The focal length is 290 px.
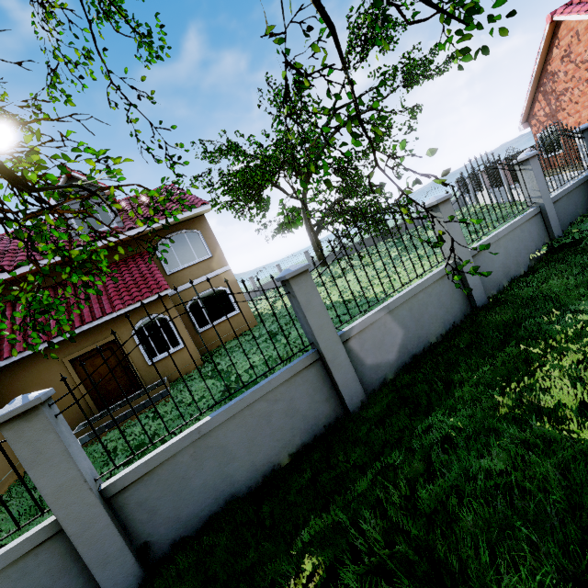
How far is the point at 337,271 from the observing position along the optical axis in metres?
20.7

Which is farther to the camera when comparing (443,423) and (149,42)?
(149,42)

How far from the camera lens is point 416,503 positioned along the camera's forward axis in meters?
3.02

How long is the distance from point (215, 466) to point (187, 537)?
88 cm

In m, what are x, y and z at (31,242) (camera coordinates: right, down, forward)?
(-3.39, -0.67, 3.80)

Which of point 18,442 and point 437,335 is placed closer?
point 18,442

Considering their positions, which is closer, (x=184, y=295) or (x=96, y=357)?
(x=96, y=357)

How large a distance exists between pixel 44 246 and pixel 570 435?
6298 millimetres

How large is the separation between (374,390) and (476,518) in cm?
268

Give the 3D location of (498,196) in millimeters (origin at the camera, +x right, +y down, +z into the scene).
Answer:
(12211, -5845, 17562)

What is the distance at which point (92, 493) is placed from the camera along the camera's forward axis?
10.9ft

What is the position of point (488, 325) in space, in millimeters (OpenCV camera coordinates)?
(3560, 581, 5387)

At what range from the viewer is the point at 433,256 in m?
12.2

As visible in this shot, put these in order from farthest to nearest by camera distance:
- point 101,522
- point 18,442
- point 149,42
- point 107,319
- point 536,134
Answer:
point 536,134 > point 107,319 > point 149,42 > point 101,522 > point 18,442

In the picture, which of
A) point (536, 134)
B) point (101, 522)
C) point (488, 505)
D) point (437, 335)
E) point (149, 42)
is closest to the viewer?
point (488, 505)

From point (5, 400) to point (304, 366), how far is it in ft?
34.7

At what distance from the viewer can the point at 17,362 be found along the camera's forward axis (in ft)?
31.0

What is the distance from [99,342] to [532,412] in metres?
11.8

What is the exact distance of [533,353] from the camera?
13.4 feet

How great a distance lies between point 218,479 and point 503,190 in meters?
19.8

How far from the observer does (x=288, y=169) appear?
18.1 m

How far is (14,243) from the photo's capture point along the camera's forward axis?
511 inches

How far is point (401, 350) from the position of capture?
546cm
